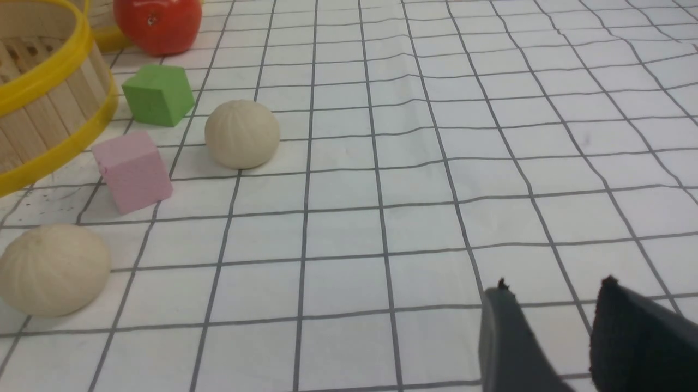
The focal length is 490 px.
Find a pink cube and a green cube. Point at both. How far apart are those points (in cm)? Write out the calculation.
Pink cube: pixel (127, 155), depth ≈ 30.3 cm
Green cube: pixel (158, 94), depth ≈ 37.2 cm
Difference across the image ≈ 5.4 cm
Depth difference = 37.2 − 30.3 = 6.9 cm
Total distance = √(difference across the image² + depth difference²) = √(5.4² + 6.9²) = 8.8 cm
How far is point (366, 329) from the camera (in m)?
0.250
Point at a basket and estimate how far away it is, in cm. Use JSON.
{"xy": [56, 82], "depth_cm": 34.1}
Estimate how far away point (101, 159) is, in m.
0.302
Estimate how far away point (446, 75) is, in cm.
43.1
